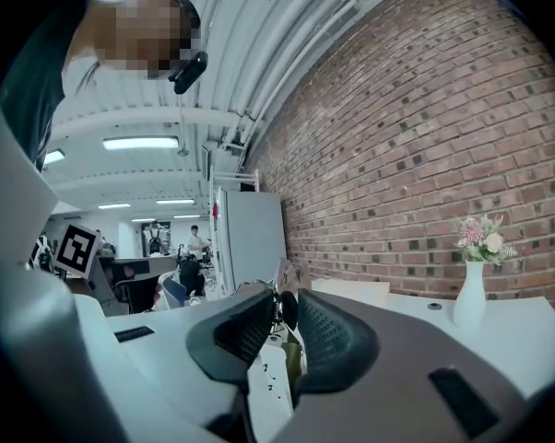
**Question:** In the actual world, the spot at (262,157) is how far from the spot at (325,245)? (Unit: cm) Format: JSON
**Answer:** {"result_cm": 159.6}

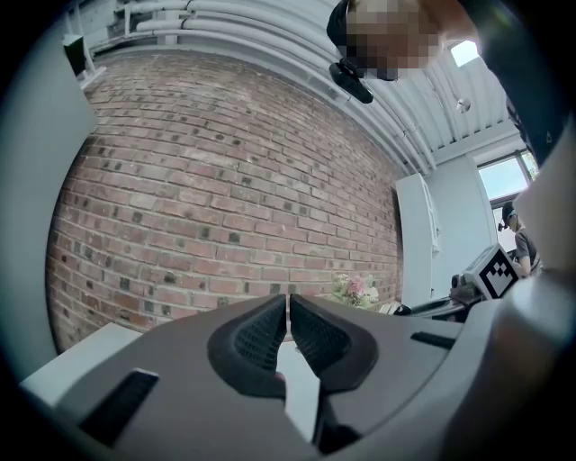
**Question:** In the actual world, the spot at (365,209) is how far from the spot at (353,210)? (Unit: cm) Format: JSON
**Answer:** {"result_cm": 16.6}

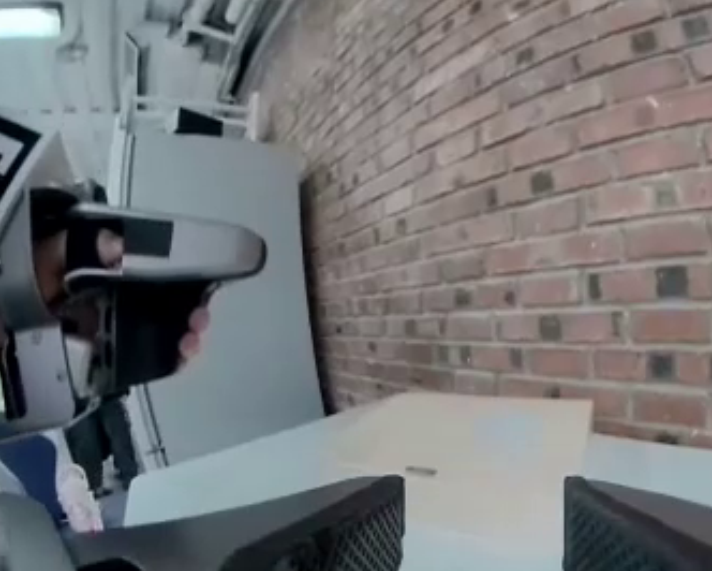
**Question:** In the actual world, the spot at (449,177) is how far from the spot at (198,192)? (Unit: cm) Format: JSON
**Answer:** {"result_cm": 72.6}

